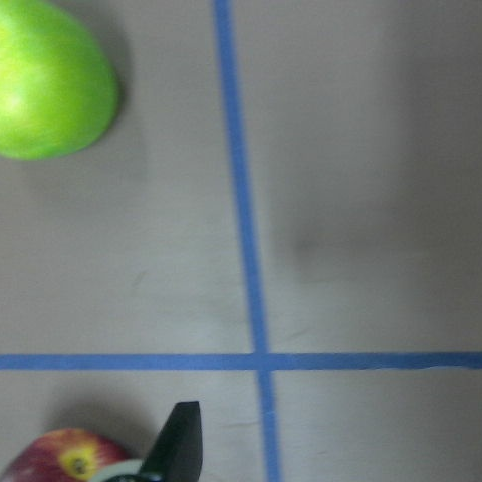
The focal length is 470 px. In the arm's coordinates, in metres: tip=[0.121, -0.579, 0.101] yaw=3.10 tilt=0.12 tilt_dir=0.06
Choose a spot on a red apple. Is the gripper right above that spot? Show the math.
Red apple: at (67, 454)
Where the gripper would land: (349, 322)
Gap right in the image ~ -0.161 m
Gap up in the image ~ -0.074 m
Image right, in the arm's axes = (cos(yaw), sin(yaw)) = (cos(3.10), sin(3.10)) = (-0.999, 0.042)
Image up, in the arm's axes = (-sin(yaw), cos(yaw)) = (-0.042, -0.999)
Move = gap right * image right + gap up * image up = -0.161 * (-0.999, 0.042) + (-0.074) * (-0.042, -0.999) = (0.164, 0.067) m
New position = tip + move = (0.121, -0.579) + (0.164, 0.067) = (0.285, -0.512) m
Length of the move = sqrt(0.164**2 + 0.067**2) = 0.177 m
Lined up (within 0.02 m)? 0.177 >= 0.02, so no
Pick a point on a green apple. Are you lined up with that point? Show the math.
Green apple: at (47, 77)
Where the gripper would land: (349, 322)
Gap right in the image ~ -0.132 m
Gap up in the image ~ 0.128 m
Image right, in the arm's axes = (cos(yaw), sin(yaw)) = (cos(3.10), sin(3.10)) = (-0.999, 0.042)
Image up, in the arm's axes = (-sin(yaw), cos(yaw)) = (-0.042, -0.999)
Move = gap right * image right + gap up * image up = -0.132 * (-0.999, 0.042) + 0.128 * (-0.042, -0.999) = (0.126, -0.133) m
New position = tip + move = (0.121, -0.579) + (0.126, -0.133) = (0.247, -0.712) m
Length of the move = sqrt(0.126**2 + (-0.133)**2) = 0.183 m
Lined up (within 0.02 m)? 0.183 >= 0.02, so no
